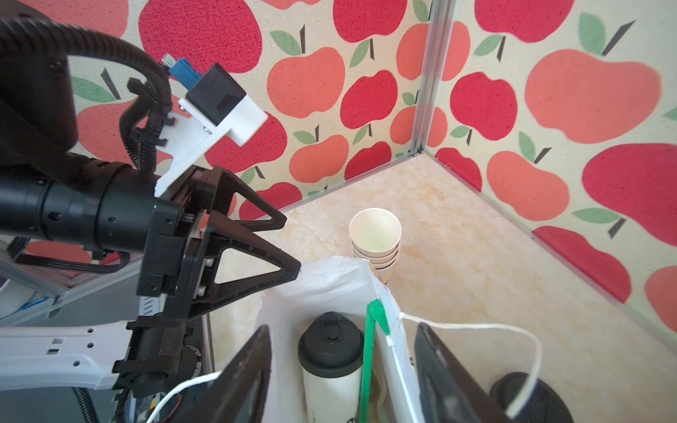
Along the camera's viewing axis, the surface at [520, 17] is 47 cm out.
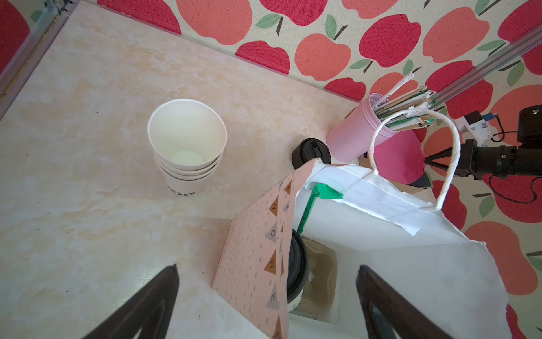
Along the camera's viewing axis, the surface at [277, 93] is 55 cm out.
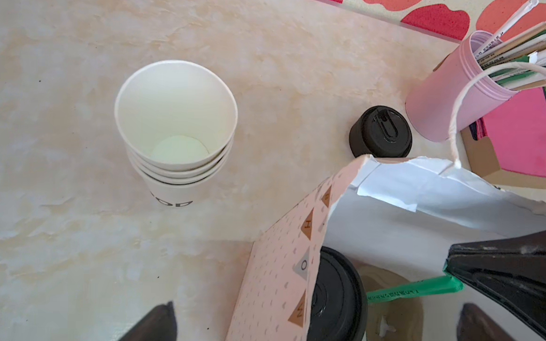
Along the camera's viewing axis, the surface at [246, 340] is 24 cm out.
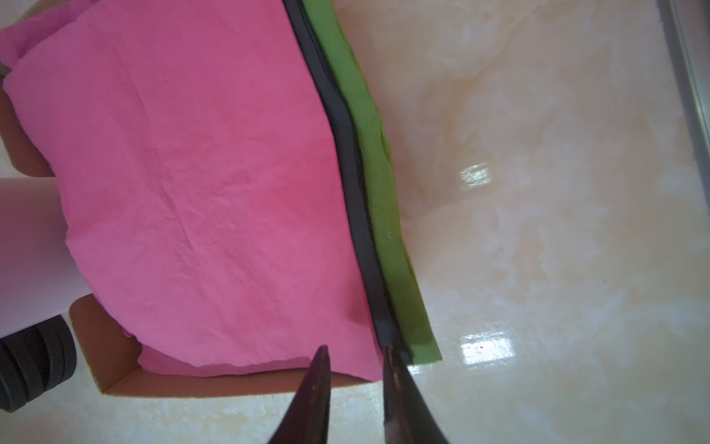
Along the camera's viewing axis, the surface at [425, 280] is 16 cm out.
